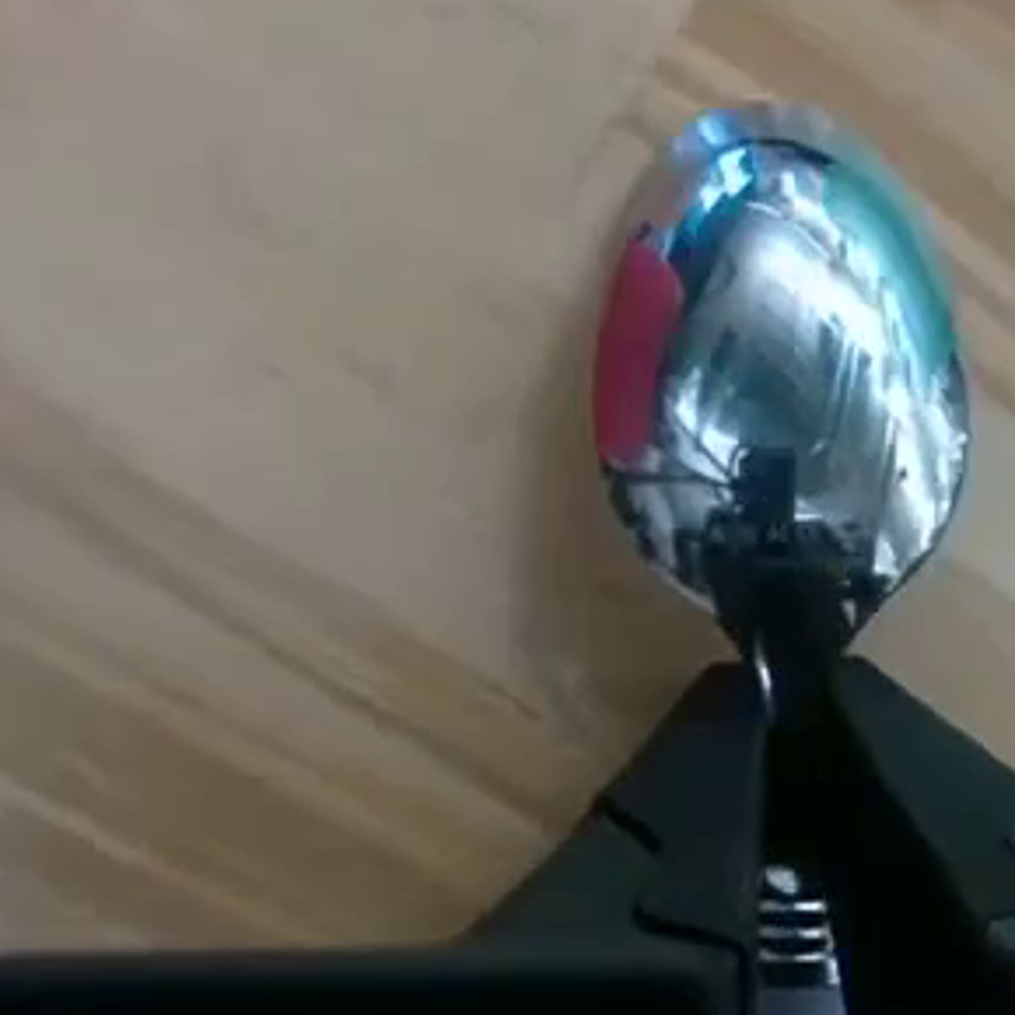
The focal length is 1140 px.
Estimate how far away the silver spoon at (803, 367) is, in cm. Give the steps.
Real span ~ 3.4 cm
Edge pixels: (601, 334), (967, 395)
Span in the image = sqrt((967 - 601)**2 + (395 - 334)**2) = 371 px
Distance from the camera = focal length * real span / span in the image = 1140 * 3.4 / 371 = 10.4 cm
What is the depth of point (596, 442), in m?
0.105
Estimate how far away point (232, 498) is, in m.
0.105
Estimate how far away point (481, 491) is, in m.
0.107
